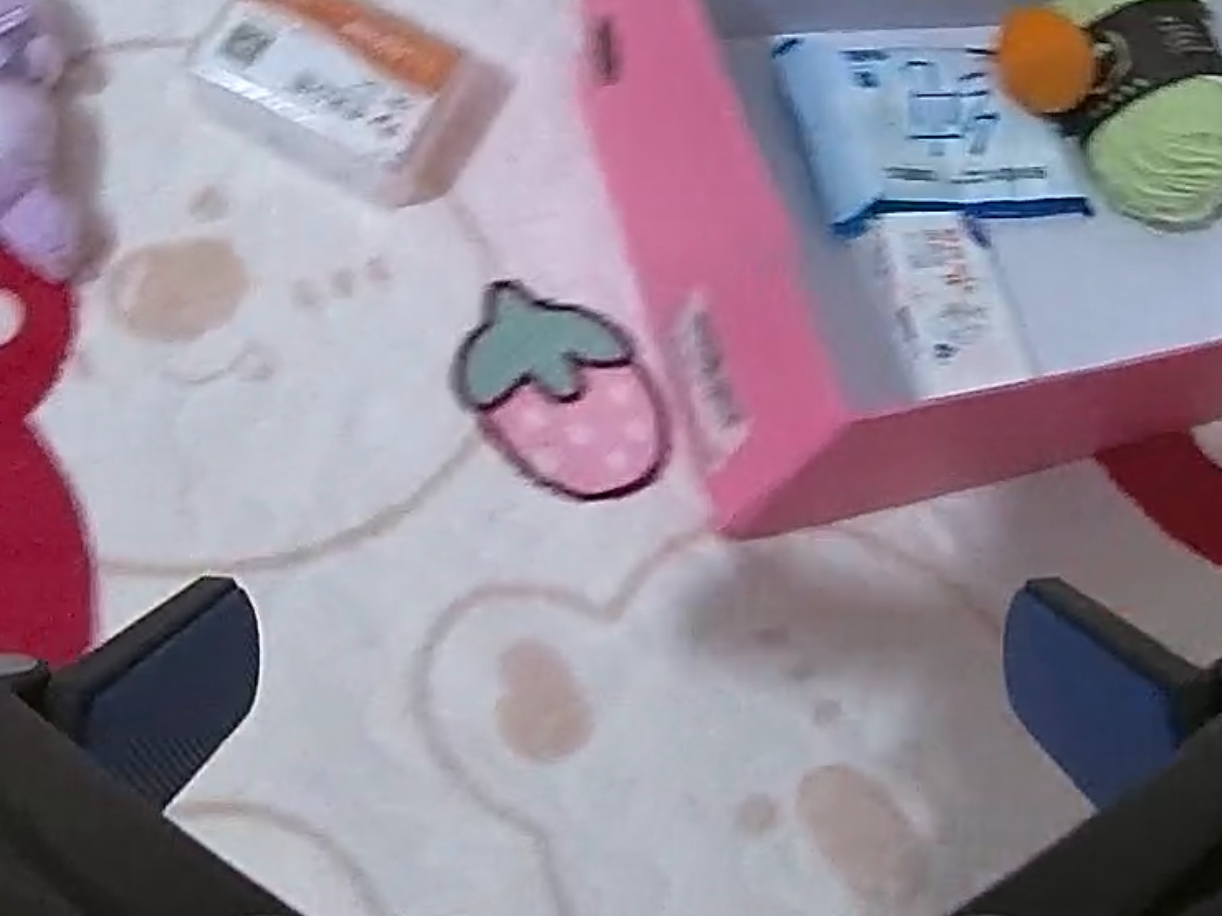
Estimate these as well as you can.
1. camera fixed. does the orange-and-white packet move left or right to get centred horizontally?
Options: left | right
right
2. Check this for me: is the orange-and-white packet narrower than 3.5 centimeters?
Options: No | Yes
No
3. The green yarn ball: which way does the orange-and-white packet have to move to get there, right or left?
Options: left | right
right
